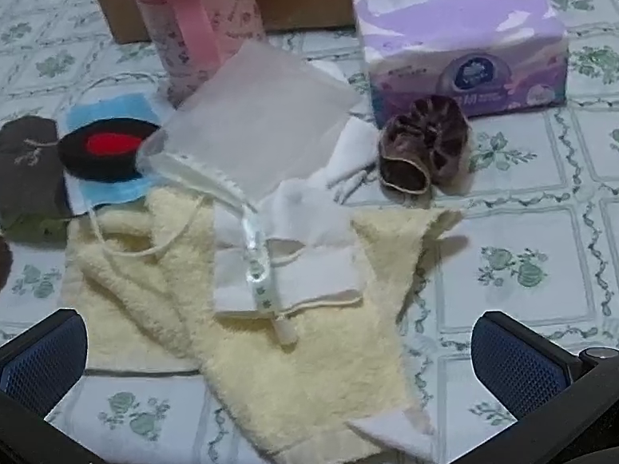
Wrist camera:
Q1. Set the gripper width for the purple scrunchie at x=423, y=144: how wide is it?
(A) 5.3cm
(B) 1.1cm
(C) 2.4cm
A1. (A)

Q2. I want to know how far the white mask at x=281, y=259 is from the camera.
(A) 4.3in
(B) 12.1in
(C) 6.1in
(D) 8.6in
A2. (B)

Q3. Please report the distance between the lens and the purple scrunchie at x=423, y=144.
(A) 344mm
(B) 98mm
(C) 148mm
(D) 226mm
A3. (A)

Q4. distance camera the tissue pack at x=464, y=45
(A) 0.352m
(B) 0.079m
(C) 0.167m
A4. (A)

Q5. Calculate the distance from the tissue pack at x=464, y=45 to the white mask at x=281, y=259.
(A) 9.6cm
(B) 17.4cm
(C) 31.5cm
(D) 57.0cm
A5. (B)

